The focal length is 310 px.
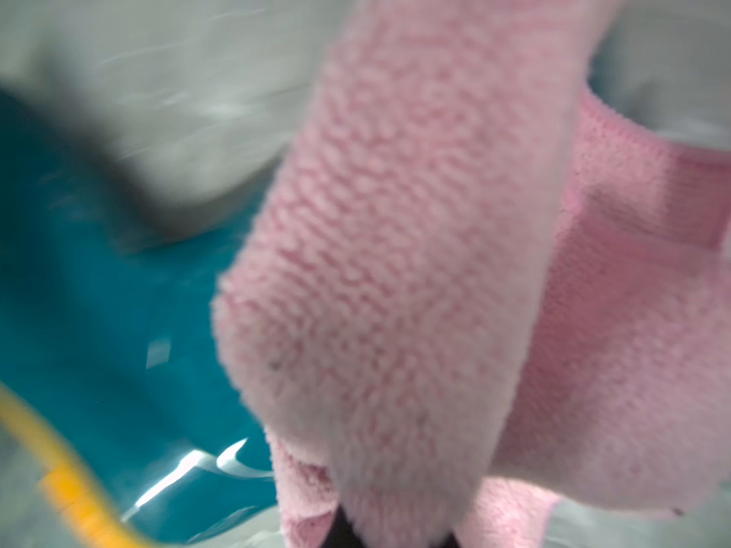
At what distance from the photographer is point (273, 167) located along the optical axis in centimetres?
14.8

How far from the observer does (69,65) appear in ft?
0.592

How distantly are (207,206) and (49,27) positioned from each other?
0.138 m

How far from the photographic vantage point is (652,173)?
92 millimetres

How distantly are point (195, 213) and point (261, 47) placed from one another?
0.083 m

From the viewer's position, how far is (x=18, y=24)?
188 mm

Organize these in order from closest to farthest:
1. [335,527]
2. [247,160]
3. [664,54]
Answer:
[335,527] < [664,54] < [247,160]

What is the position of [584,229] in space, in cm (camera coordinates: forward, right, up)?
(8.4, 6.2, 1.2)

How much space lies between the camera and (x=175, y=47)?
0.505 ft

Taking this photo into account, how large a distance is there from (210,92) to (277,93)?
0.038m

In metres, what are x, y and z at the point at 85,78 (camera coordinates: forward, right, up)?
(0.178, -0.157, 0.103)

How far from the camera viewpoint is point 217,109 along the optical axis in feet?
0.500

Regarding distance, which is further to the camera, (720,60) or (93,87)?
(93,87)

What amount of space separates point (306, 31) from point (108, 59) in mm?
121

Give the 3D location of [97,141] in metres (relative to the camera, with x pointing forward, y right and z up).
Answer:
(0.184, -0.155, 0.072)

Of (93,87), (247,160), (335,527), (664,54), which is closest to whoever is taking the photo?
(335,527)

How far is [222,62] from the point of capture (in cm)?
14.6

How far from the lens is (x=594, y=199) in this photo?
0.096 metres

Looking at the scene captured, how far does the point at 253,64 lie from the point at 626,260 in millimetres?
161

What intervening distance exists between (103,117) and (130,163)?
2.9 cm

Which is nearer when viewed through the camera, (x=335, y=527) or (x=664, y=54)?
(x=335, y=527)

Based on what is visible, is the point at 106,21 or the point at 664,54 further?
the point at 106,21

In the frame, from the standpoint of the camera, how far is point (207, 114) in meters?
0.155
